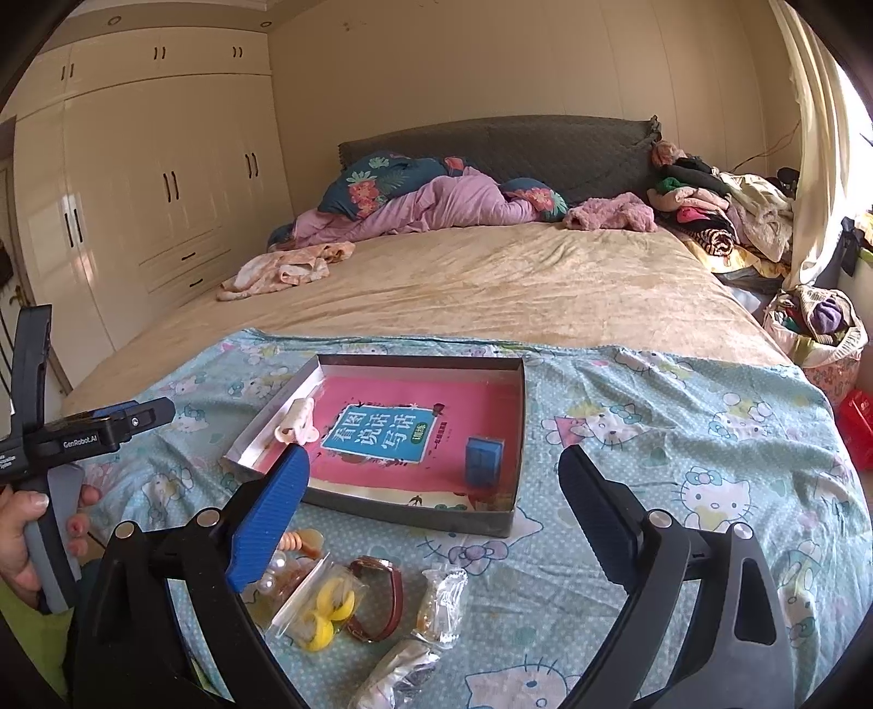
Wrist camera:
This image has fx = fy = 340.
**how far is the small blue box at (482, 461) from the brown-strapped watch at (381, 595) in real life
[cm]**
14.3cm

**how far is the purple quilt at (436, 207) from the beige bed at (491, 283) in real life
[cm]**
84.3cm

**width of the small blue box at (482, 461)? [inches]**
1.2in

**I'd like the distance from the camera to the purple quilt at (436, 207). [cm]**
142.6cm

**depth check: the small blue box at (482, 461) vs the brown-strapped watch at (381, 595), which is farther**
The small blue box

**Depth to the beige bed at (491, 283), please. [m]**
0.768m

